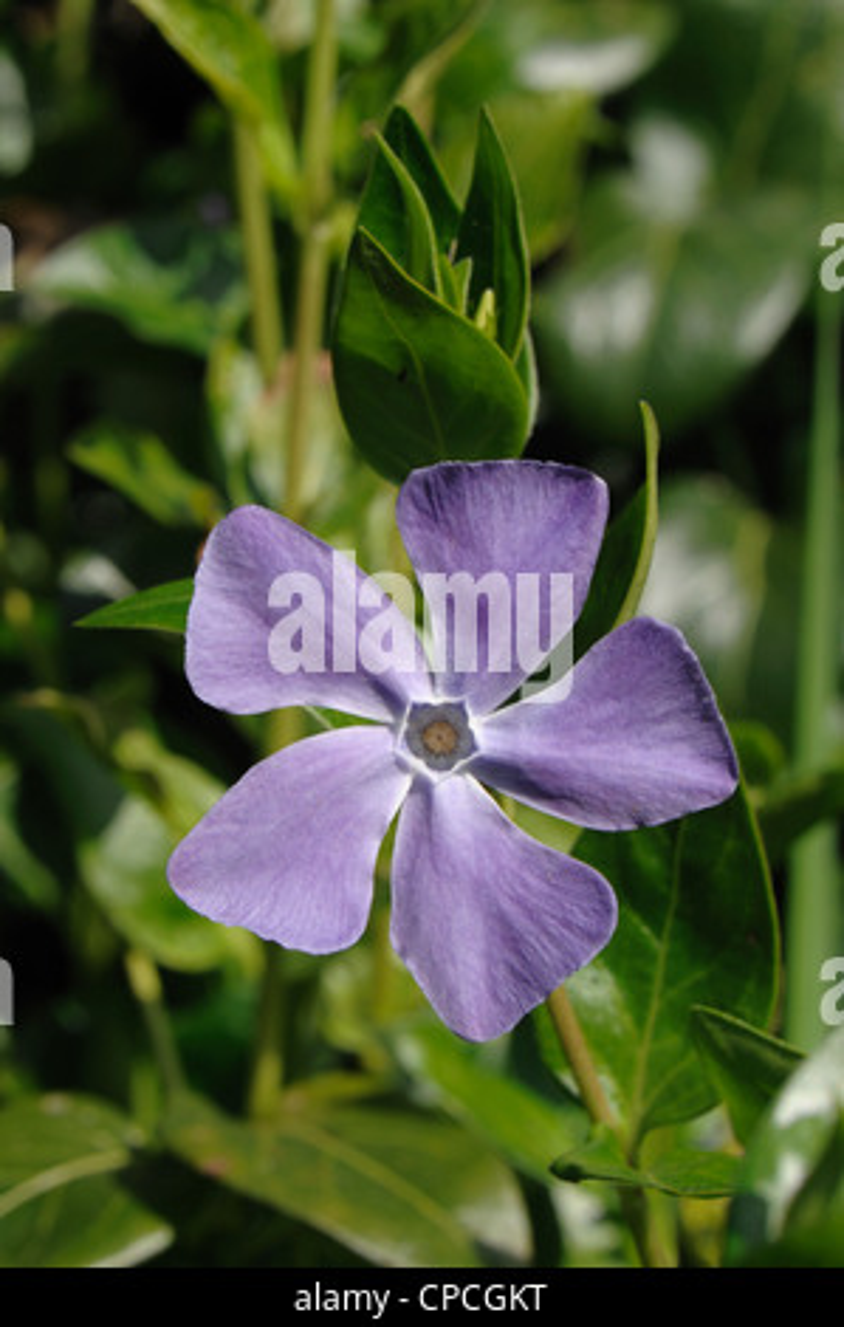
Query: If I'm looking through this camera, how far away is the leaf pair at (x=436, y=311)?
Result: It's 0.174 metres away.
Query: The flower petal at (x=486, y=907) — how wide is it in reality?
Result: Somewhere near 0.019 metres.
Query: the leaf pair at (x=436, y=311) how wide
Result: 0.015 metres
